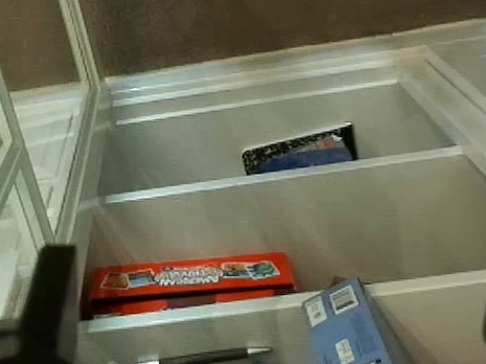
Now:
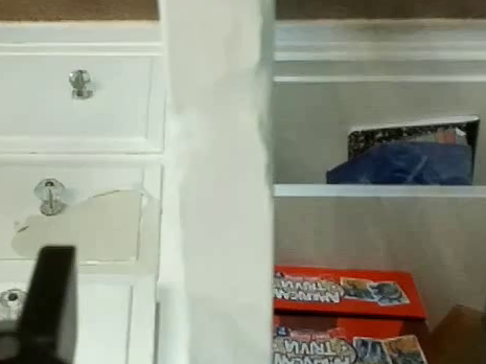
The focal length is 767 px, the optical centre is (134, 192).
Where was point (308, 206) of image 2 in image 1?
[180, 202]
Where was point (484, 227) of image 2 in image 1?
[335, 201]
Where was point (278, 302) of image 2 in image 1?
[162, 286]
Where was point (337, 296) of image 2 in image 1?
[216, 277]
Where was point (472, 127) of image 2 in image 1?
[347, 132]
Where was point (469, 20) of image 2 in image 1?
[331, 43]
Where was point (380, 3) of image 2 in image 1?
[251, 40]
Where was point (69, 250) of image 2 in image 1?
on the gripper
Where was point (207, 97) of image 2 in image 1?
out of view
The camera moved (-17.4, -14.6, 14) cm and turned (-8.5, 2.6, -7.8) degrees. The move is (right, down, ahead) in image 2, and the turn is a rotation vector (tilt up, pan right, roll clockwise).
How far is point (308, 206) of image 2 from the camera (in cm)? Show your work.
Match in image 1: (180, 202)
Lens distortion: small
With the camera's turn undone = (180, 202) rotated by (8.5, -2.6, 7.8) degrees = (151, 92)
Parallax in x = 151 - 308 = -157 px
Pixels from centre = 151 - 134 = 17 px
Depth = (focal length * move right - pixels from centre * move ahead) / parallax = (767 * (-17.4) - 17 * 14) / (-157) = (-13345.8 - 238) / (-157) = -13583.8 / (-157) = 86.5 cm
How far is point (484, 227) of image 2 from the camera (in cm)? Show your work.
Match in image 1: (335, 201)
Lens distortion: small
With the camera's turn undone = (335, 201) rotated by (8.5, -2.6, 7.8) degrees = (304, 112)
Parallax in x = 304 - 484 = -180 px
Pixels from centre = 304 - 134 = 170 px
Depth = (focal length * move right - pixels from centre * move ahead) / parallax = (767 * (-17.4) - 170 * 14) / (-180) = (-13345.8 - 2380) / (-180) = -15725.8 / (-180) = 87.4 cm
